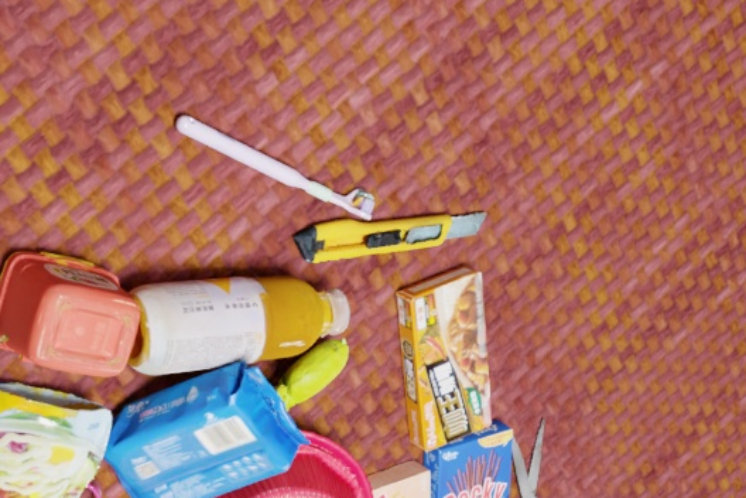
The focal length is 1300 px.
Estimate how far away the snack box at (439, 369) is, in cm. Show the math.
Edges: (437, 274), (450, 440)
True span ~ 14.6 cm
Span in the image = sqrt((450 - 437)**2 + (440 - 274)**2) = 167 px
Depth = focal length * true span / span in the image = 1300 * 14.6 / 167 = 113.7 cm
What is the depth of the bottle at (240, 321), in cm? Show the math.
Edges: (140, 330), (350, 309)
True span ~ 16.2 cm
Span in the image = sqrt((350 - 140)**2 + (330 - 309)**2) = 211 px
Depth = focal length * true span / span in the image = 1300 * 16.2 / 211 = 99.8 cm
